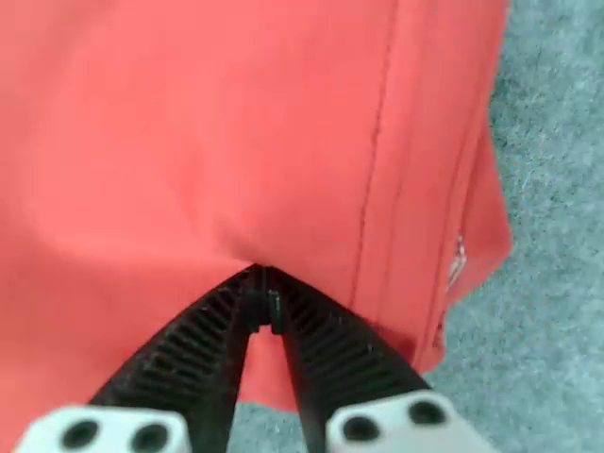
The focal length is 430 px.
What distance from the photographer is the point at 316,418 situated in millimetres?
82

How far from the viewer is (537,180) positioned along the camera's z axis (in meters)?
0.16

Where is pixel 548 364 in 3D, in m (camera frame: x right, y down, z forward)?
(0.111, 0.063, 0.189)

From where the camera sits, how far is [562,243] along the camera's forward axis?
17.1 cm

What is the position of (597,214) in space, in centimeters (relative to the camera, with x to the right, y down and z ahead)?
(11.8, -0.2, 16.8)

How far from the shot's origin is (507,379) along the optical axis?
19.1 cm

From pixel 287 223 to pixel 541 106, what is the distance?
0.333 feet

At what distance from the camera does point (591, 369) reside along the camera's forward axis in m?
0.19

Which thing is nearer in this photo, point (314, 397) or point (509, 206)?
point (314, 397)

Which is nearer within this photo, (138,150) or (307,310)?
(307,310)

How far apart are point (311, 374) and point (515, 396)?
148 mm

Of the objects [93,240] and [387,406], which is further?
[93,240]

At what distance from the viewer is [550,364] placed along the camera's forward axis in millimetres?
189

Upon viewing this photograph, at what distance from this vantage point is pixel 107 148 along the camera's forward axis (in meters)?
0.14

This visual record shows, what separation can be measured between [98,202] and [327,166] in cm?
7.6

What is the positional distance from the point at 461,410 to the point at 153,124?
0.582 ft

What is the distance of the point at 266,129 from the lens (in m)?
0.13
